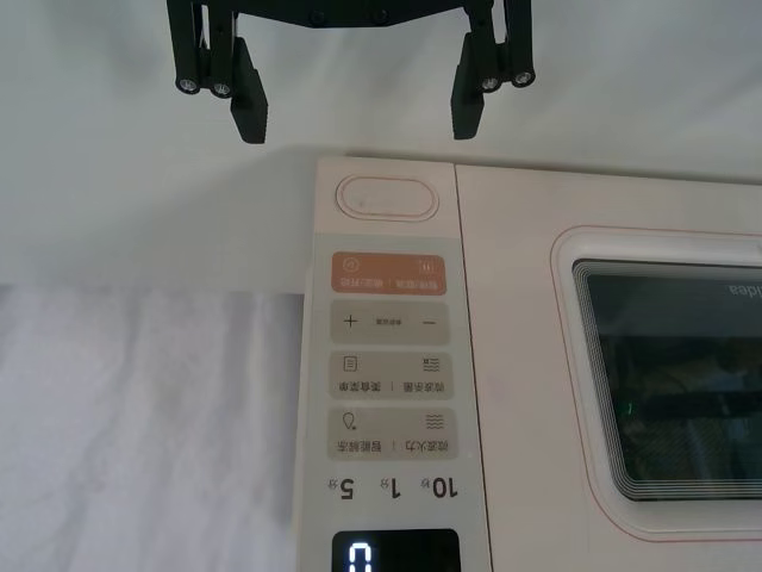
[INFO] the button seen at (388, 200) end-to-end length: 2.2 inches
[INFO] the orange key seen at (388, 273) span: 2.3 inches
